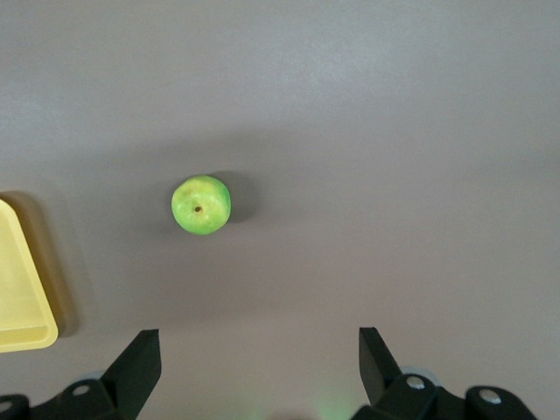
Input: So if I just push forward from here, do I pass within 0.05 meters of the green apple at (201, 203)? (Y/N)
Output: N
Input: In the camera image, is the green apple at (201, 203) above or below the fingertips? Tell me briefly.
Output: In the camera image, the green apple at (201, 203) is above the fingertips.
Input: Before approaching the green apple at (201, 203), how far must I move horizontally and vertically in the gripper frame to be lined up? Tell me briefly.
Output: Shift 0.092 meters left and 0.037 meters up.
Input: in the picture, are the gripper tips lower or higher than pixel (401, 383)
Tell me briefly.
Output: The gripper tips are higher in the picture.
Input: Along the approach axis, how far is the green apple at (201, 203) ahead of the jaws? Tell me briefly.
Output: Close to 0.289 meters.
